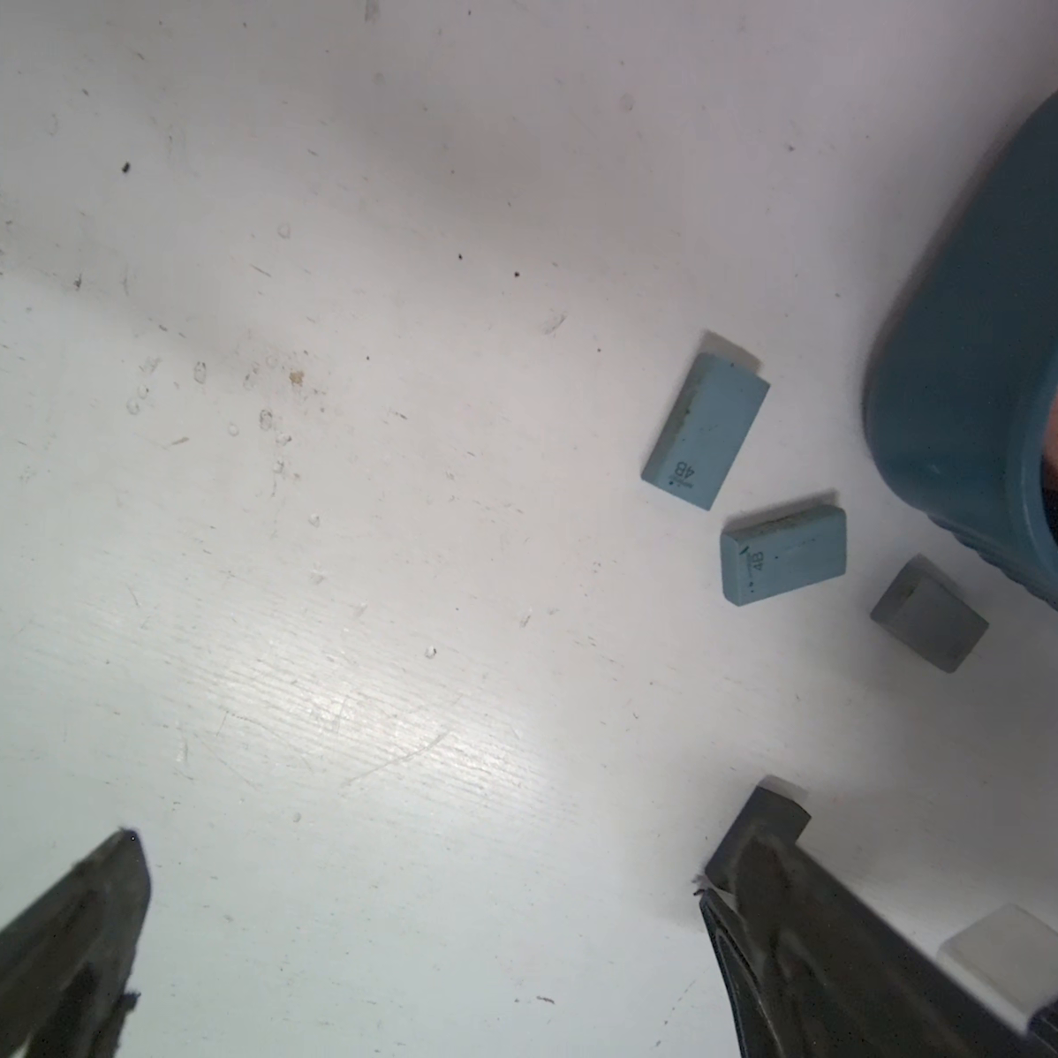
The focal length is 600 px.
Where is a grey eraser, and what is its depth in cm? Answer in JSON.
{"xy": [924, 612], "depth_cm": 23.5}
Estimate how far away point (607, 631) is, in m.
0.221
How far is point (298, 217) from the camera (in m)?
0.169
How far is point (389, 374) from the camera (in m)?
0.184
